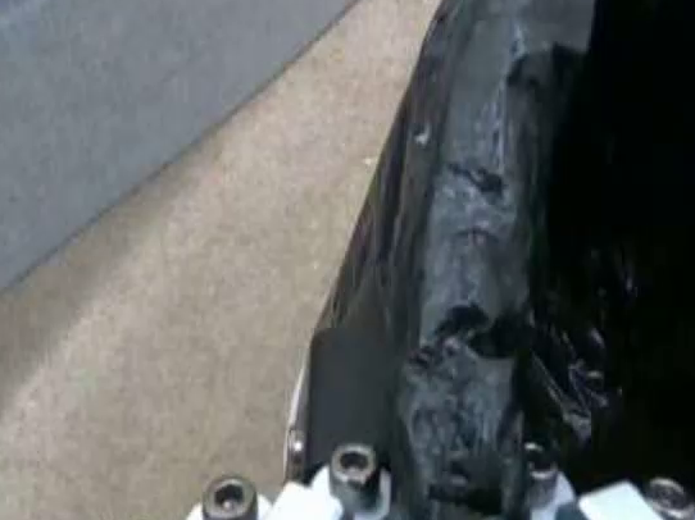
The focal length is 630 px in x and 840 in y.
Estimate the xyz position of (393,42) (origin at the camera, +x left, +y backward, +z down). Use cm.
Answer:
(-5.1, -70.1, -17.8)

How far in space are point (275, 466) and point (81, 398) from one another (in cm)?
15.7

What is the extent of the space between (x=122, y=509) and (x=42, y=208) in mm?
193

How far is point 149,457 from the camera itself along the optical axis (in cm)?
46.4

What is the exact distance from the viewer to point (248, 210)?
579 mm

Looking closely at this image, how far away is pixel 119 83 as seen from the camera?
503 mm

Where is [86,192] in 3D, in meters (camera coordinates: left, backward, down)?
(0.220, -0.529, -0.042)

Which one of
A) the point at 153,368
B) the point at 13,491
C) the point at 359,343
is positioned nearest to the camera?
the point at 359,343

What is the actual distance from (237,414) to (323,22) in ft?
1.143

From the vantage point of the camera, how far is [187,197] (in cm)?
57.9

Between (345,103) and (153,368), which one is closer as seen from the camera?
(153,368)

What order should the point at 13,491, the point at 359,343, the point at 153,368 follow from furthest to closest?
the point at 153,368
the point at 13,491
the point at 359,343

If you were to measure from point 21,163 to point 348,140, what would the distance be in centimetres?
29.5

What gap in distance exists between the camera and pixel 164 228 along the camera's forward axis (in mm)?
562

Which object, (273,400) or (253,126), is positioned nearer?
(273,400)

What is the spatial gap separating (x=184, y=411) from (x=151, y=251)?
0.402ft

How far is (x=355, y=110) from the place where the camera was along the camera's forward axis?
2.129 ft

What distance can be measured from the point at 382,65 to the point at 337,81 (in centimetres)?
5.3

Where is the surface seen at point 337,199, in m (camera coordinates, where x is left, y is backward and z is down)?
(0.009, -0.594, -0.042)

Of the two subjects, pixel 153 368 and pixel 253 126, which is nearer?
pixel 153 368

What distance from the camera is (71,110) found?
479 mm

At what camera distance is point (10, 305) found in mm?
512

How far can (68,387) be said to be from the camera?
48.5 cm
